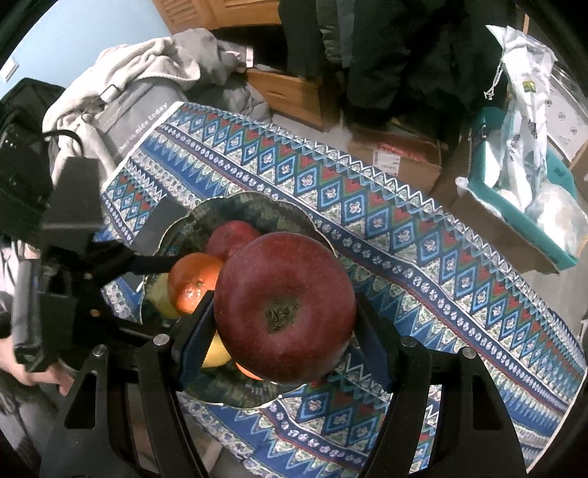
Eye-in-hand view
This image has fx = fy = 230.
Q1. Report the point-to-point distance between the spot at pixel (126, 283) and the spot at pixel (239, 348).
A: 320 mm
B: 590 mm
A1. A: 320 mm

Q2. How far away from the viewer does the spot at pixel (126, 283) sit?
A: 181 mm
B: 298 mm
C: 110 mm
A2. B: 298 mm

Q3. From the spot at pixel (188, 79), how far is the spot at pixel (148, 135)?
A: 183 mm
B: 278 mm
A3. A: 183 mm

